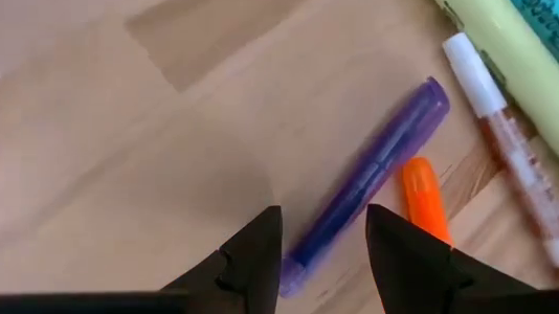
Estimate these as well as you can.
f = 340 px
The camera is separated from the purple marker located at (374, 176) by 0.113 m.
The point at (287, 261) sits 0.112 m from the camera.
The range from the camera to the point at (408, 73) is 0.127 m.
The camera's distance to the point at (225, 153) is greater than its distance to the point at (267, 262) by 0.039 m.
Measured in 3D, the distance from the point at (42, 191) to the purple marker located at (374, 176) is 0.107 m.
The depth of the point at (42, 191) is 0.110 m.
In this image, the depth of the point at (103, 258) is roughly 0.108 m.
